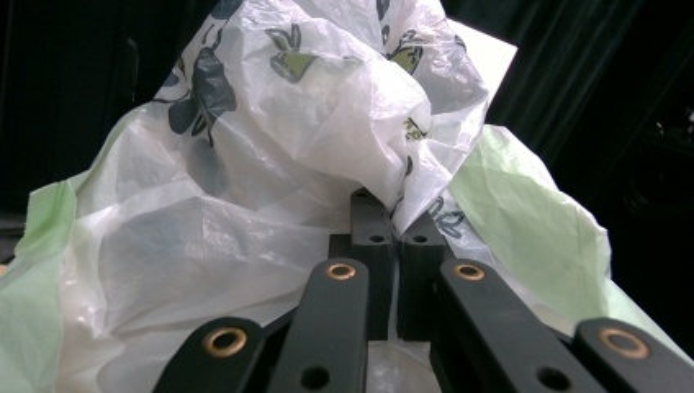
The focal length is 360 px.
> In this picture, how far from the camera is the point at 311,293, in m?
0.067
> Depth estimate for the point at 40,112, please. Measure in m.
1.017
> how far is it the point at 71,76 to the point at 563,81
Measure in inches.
80.4
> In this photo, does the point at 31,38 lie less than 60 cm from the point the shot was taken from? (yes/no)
No.
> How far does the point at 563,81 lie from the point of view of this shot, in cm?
176.9
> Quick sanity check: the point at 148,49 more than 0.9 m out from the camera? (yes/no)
Yes.
